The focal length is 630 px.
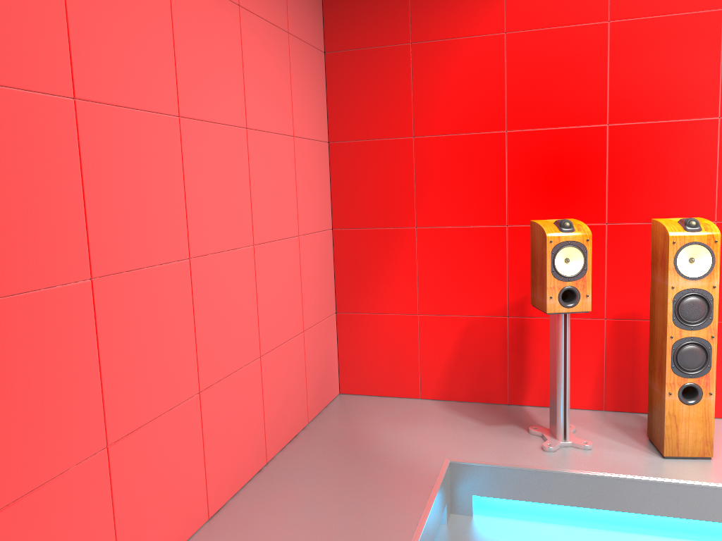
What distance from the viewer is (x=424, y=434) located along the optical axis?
3121 millimetres

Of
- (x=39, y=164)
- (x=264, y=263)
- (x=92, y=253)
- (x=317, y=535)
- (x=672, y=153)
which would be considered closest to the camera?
(x=39, y=164)

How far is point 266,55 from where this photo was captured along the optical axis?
9.29 feet

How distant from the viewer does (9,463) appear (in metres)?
1.51

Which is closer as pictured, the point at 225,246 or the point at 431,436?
the point at 225,246

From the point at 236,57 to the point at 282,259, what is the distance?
94 centimetres

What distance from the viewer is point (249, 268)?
8.82ft

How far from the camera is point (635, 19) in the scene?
120 inches

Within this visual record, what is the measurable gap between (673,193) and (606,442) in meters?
1.27

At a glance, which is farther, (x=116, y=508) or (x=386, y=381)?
(x=386, y=381)

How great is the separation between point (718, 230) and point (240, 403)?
212 cm

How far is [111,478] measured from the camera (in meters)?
1.85

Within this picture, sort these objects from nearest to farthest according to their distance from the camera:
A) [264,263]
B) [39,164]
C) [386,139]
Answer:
[39,164] → [264,263] → [386,139]

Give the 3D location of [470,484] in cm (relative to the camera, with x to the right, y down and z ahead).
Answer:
(49, 96, 279)

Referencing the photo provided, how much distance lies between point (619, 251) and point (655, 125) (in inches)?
25.5

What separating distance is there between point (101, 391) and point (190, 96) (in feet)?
3.53

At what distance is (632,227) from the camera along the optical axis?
318 centimetres

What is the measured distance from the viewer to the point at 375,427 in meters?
3.24

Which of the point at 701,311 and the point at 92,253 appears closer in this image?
the point at 92,253

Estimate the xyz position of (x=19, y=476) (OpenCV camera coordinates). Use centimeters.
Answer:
(-84, 51, 154)

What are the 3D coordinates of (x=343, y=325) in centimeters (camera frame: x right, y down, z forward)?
(-11, 33, 372)

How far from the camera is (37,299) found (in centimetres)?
159

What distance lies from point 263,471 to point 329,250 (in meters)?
1.34
